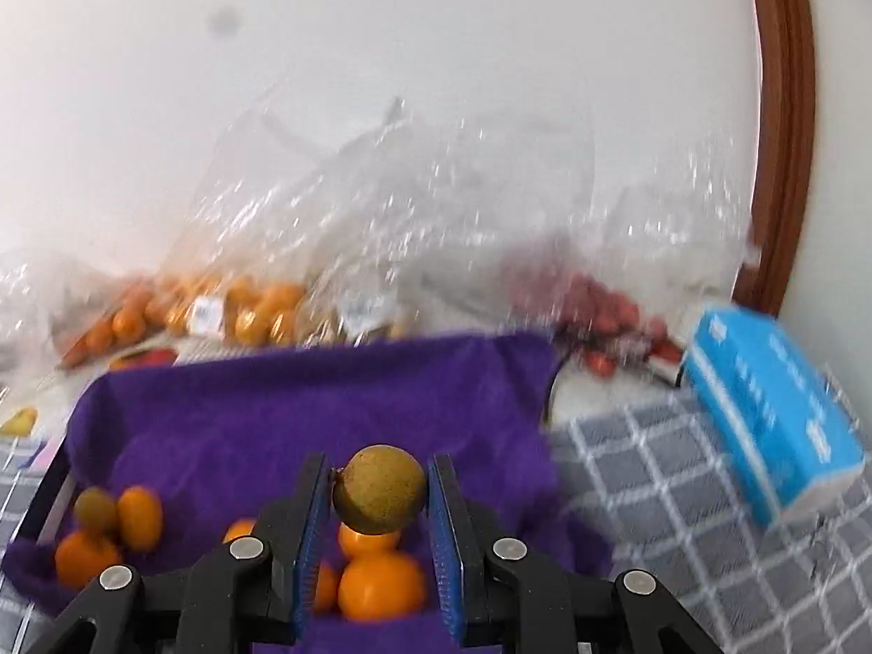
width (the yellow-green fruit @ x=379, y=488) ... 23 millimetres
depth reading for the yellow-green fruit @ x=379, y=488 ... 109 millimetres
